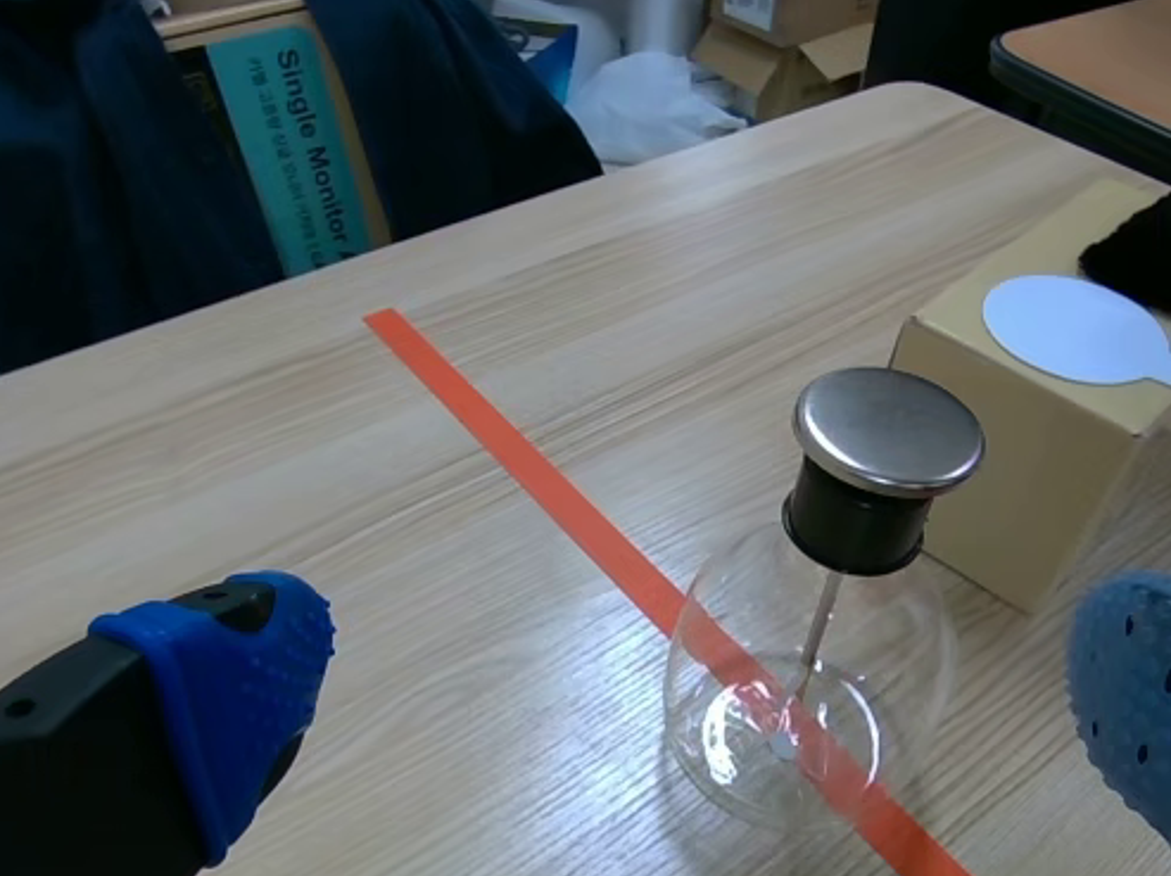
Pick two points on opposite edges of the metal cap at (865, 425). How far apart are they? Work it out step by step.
Real size: about 4.7 cm
Edges: (799, 403), (977, 462)
Size in pixels = sqrt((977 - 799)^2 + (462 - 403)^2) = 188 px
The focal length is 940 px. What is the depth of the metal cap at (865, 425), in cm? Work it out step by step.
Distance from the camera = focal length * real size / size in pixels = 940 * 4.7 / 188 = 23.5 cm
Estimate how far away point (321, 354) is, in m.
0.505
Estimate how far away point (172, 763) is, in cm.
8.8
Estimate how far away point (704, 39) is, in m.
2.171
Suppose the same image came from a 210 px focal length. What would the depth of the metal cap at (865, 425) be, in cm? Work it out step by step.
Distance from the camera = focal length * real size / size in pixels = 210 * 4.7 / 188 = 5.2 cm
